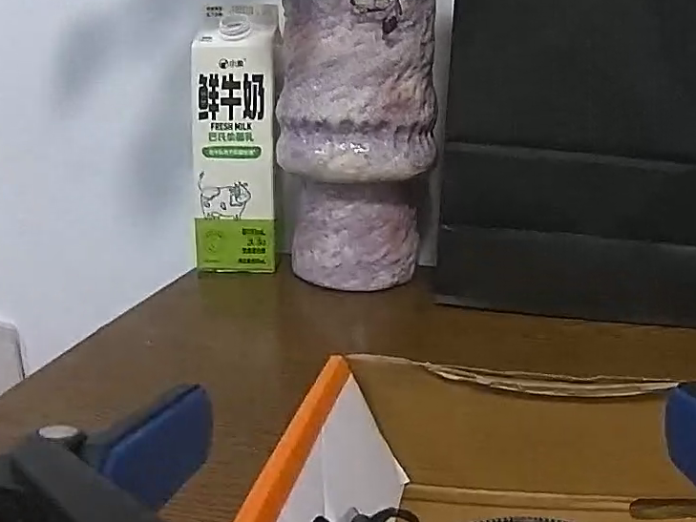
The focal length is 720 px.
| true distance the milk carton at column 236, row 45 to the black paper bag at column 618, row 31 | 32 cm |
| the milk carton maximum length | 24 cm |
| the black paper bag depth (from camera) | 52 cm |
